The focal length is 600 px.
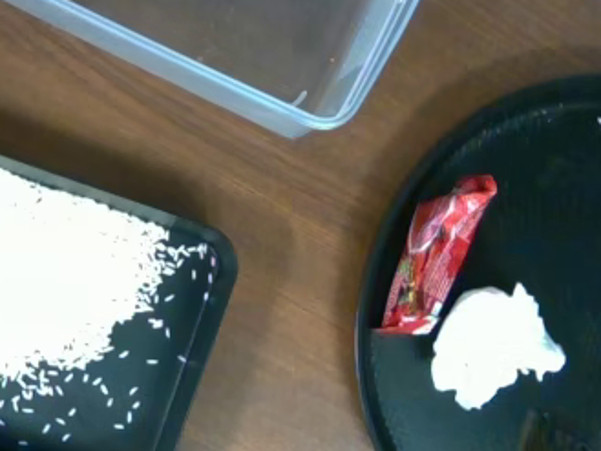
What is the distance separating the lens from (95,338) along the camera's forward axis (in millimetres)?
372

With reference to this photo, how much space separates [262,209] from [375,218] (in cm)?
7.8

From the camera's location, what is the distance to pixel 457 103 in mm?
431

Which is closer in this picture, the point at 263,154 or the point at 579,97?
the point at 263,154

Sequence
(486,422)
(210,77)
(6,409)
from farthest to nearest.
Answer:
1. (486,422)
2. (6,409)
3. (210,77)

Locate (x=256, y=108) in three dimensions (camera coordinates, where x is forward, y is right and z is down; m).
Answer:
(0.338, -0.026, -0.066)

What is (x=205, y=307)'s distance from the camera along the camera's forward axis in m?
0.386

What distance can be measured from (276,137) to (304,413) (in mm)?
187

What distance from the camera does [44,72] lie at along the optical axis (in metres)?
0.377

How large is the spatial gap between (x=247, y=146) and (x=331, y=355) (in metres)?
0.152

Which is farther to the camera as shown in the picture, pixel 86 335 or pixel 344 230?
pixel 344 230

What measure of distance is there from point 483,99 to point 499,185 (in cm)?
6.2

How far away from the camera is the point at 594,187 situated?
44.3 centimetres

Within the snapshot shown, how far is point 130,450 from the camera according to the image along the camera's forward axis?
37.4 cm

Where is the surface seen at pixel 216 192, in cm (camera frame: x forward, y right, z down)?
(39.5, -5.7, -2.2)

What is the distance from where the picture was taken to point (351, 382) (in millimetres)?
407

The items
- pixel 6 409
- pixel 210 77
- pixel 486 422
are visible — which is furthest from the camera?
pixel 486 422

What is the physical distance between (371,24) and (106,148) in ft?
0.604

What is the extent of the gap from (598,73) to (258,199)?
252mm

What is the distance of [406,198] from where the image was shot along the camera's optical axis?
405 mm

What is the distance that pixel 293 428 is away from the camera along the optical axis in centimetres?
39.8

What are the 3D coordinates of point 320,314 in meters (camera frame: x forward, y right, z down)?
(0.405, 0.013, 0.061)

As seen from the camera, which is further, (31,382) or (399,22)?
(31,382)
